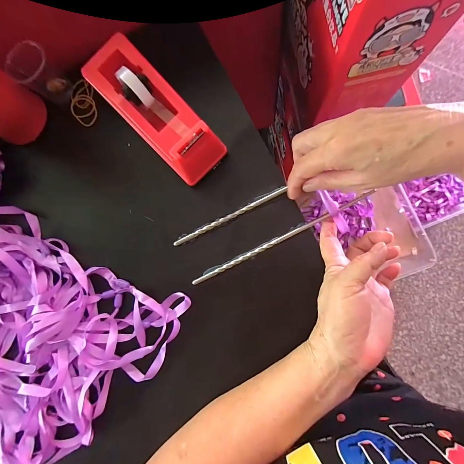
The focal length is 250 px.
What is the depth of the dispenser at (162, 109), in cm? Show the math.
Edge pixels: (97, 51), (212, 169)
Actual span ≈ 17.5 cm
Span in the image = sqrt((212 - 97)^2 + (169 - 51)^2) = 165 px
Depth = focal length * actual span / span in the image = 250 * 17.5 / 165 = 26.5 cm
